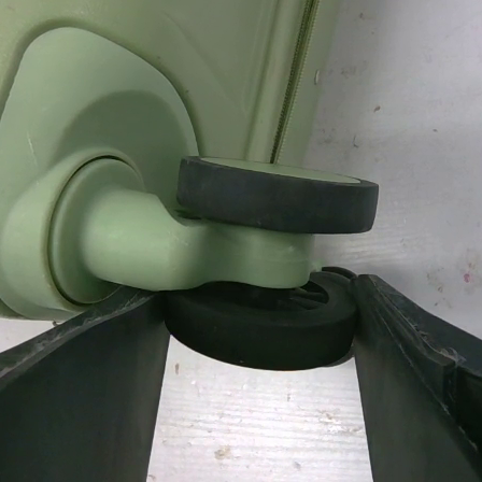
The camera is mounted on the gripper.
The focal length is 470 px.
Can you estimate how long the caster wheel is, in millimetres? Format: JSON
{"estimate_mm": 47}

Looking at the caster wheel, how wide is it, in millimetres? Format: JSON
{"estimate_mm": 21}

What is the distance between the camera and the caster wheel, in millimetres? Format: JSON
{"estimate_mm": 105}

